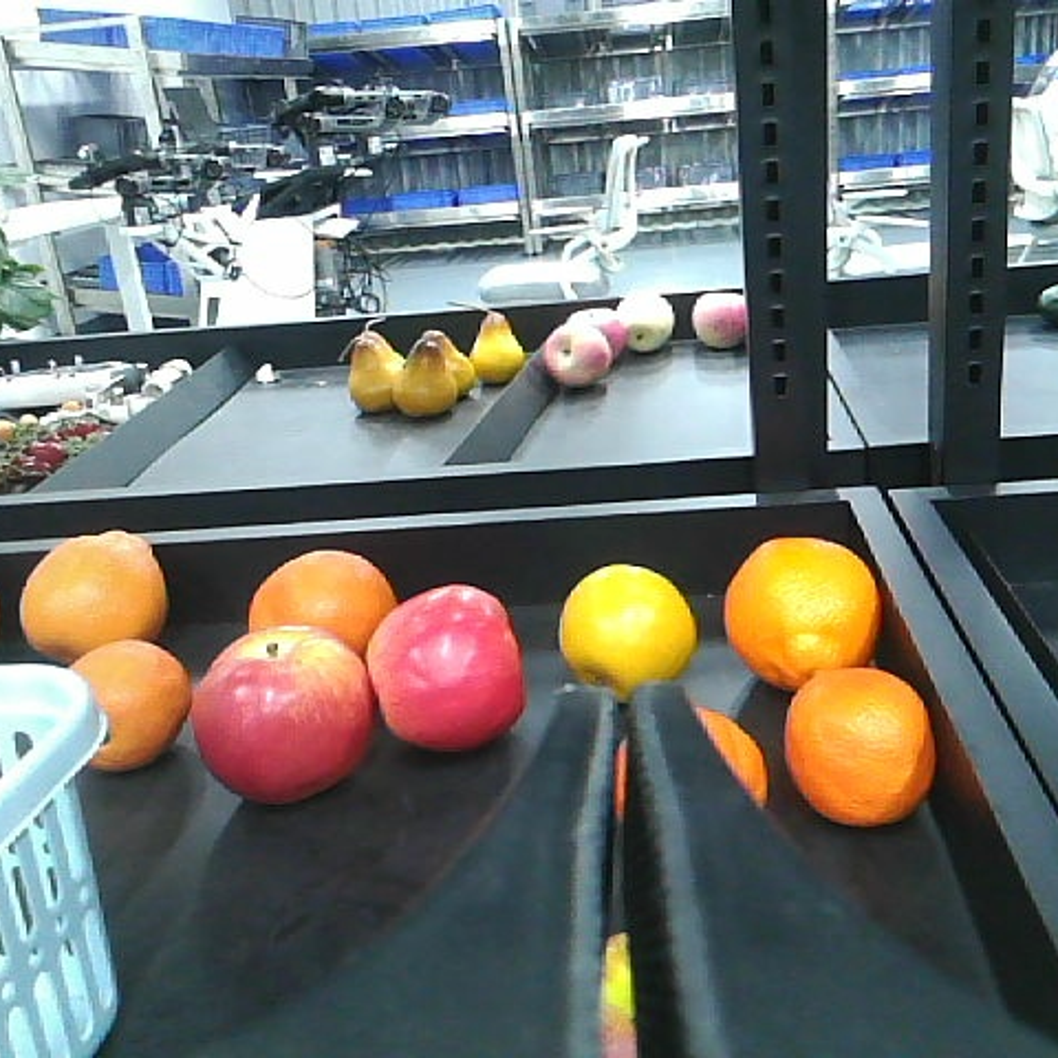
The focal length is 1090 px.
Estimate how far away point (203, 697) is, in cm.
58.6
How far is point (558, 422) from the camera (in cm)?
124.0
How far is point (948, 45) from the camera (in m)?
0.698
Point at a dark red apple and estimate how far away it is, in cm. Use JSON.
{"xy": [283, 704], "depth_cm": 57.1}
